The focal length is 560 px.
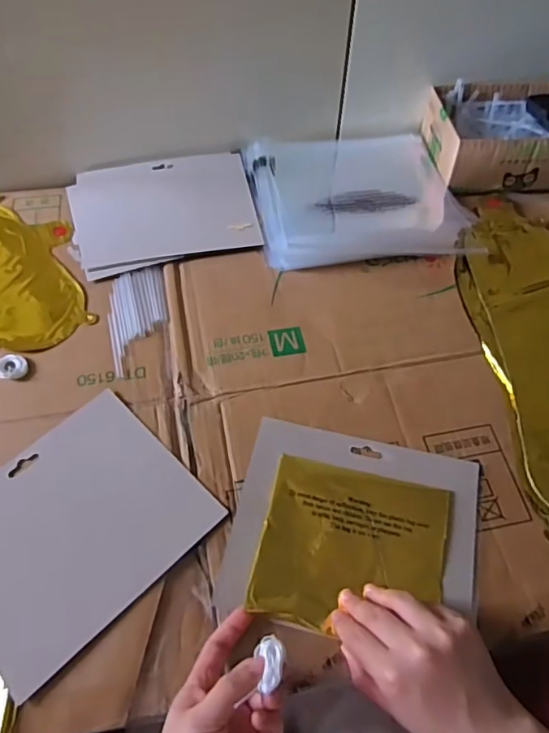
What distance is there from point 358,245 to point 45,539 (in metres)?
0.434

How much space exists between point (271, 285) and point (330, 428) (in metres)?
0.182

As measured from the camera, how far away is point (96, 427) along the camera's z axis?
51.1 centimetres

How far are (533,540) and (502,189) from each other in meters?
0.433

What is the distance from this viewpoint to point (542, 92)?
72.9cm

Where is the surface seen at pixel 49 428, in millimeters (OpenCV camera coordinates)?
(-206, 57, 515)

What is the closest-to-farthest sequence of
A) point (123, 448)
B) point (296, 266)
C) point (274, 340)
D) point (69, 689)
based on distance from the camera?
1. point (69, 689)
2. point (123, 448)
3. point (274, 340)
4. point (296, 266)

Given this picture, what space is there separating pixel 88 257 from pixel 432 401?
0.401 metres

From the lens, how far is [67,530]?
46.4 centimetres

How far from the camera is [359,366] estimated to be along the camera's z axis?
1.814 feet

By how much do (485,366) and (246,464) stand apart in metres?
0.254

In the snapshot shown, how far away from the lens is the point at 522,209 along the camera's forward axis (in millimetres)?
694

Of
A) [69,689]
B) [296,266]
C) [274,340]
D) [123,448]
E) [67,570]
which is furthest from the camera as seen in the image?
[296,266]

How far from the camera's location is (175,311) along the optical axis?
589 millimetres

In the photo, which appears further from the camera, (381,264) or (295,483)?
(381,264)

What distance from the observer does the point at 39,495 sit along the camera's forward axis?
47.8cm

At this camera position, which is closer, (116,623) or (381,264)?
(116,623)

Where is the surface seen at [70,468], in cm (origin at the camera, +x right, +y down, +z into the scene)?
(-17.8, 8.9, 49.0)

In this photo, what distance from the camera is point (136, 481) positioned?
0.487 metres

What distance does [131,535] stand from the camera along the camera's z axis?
0.465m

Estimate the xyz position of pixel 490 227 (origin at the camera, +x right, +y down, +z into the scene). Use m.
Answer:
(0.250, -0.160, 0.654)

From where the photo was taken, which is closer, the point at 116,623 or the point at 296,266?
the point at 116,623

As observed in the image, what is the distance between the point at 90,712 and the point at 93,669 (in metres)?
0.027
